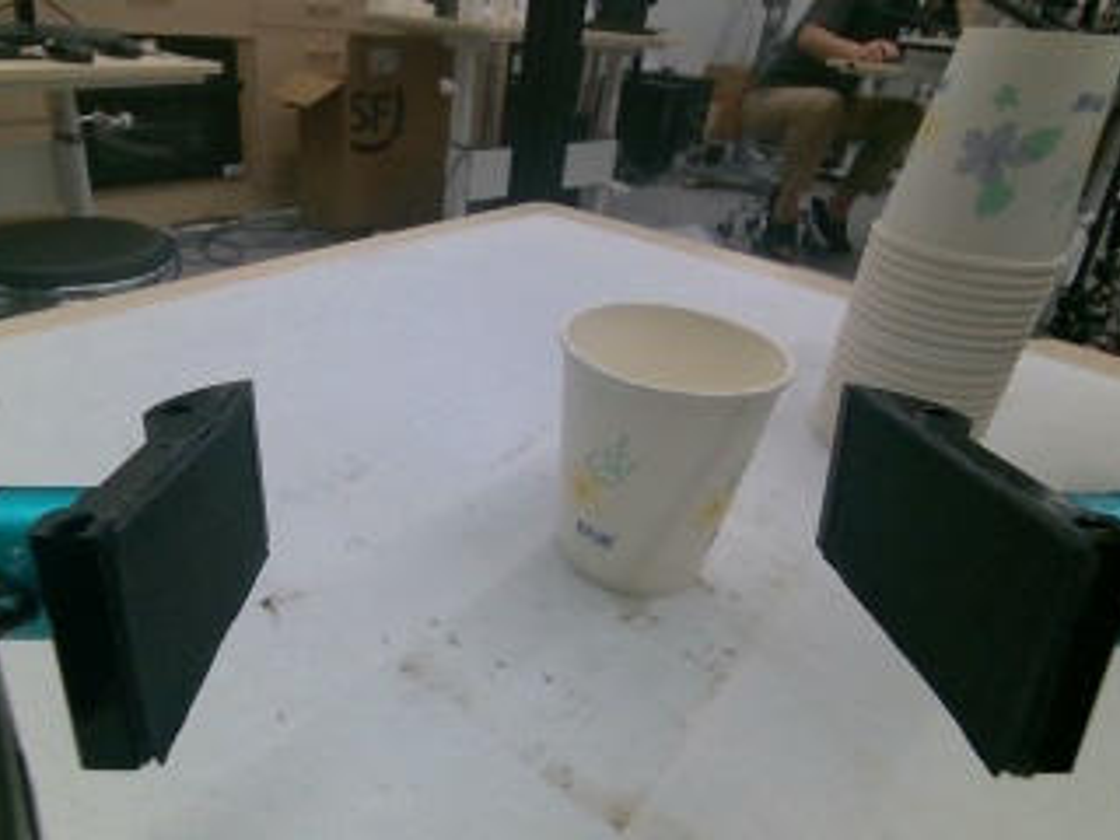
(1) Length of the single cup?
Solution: 0.098 metres
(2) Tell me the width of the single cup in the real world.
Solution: 0.061 metres
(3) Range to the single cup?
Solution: 0.219 metres
